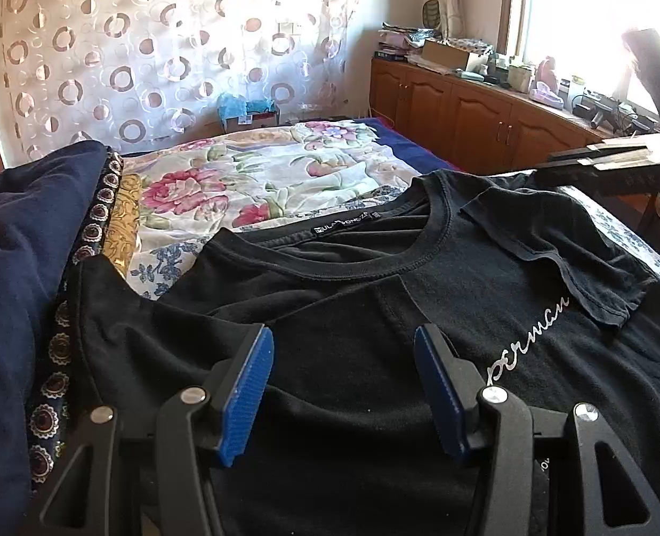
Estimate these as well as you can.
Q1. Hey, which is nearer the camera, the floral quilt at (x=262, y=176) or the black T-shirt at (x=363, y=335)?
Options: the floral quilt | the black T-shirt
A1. the black T-shirt

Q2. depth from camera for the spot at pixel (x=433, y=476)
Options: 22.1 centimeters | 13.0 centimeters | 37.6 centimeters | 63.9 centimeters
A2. 13.0 centimeters

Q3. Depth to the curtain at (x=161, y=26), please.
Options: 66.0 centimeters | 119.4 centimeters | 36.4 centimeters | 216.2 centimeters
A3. 119.4 centimeters

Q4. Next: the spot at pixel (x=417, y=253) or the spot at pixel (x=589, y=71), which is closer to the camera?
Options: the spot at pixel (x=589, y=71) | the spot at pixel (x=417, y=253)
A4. the spot at pixel (x=417, y=253)

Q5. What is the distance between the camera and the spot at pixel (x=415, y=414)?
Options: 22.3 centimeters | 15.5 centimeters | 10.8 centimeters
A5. 15.5 centimeters

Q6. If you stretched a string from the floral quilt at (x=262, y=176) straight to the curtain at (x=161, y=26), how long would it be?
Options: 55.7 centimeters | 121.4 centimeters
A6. 121.4 centimeters

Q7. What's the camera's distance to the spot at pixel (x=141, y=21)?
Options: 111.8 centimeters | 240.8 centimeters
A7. 111.8 centimeters

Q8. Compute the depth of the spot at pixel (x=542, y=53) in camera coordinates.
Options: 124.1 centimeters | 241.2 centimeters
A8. 124.1 centimeters

